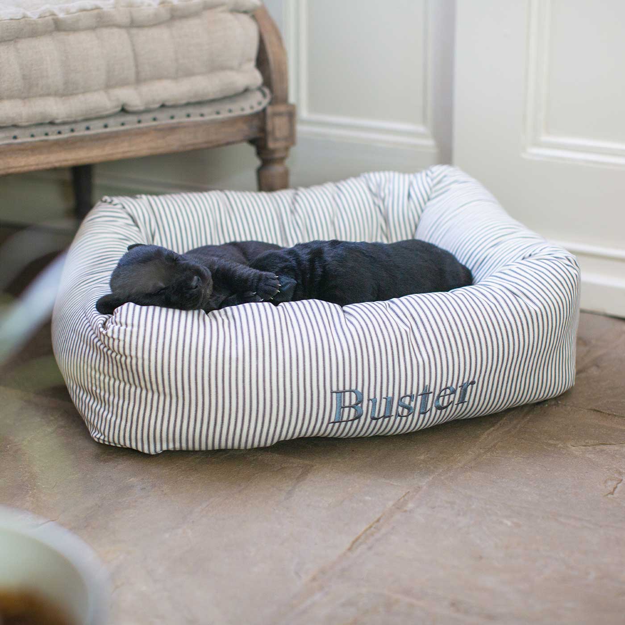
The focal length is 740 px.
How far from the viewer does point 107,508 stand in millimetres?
1053

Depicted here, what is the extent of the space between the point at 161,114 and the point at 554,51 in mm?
925

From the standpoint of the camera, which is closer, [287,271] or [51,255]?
[287,271]

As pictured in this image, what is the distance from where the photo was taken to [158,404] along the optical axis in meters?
1.12

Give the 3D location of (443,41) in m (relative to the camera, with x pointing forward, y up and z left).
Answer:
(1.92, 0.71, -0.34)

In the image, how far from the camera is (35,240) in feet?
7.58

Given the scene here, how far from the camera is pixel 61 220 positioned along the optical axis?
2469 millimetres

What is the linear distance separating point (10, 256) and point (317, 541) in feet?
5.19

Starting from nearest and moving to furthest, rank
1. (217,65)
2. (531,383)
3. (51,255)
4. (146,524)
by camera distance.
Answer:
(146,524), (531,383), (217,65), (51,255)

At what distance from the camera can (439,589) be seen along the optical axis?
873 mm

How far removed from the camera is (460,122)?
1889 mm

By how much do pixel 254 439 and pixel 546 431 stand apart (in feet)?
1.63

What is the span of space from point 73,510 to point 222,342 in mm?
320

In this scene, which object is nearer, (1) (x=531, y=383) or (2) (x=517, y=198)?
(1) (x=531, y=383)

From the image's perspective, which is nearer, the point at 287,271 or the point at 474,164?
the point at 287,271

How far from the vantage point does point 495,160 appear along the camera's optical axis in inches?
73.7

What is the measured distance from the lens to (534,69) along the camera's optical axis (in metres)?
1.76

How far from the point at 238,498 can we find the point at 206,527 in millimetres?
77

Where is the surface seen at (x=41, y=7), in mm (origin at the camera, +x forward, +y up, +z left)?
(1463, 606, 539)

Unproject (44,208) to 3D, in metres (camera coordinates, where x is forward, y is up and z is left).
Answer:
(2.57, 0.36, 0.94)

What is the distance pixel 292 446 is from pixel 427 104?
3.81 feet

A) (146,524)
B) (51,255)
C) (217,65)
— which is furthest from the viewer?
(51,255)

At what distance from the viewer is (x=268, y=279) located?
48.6 inches
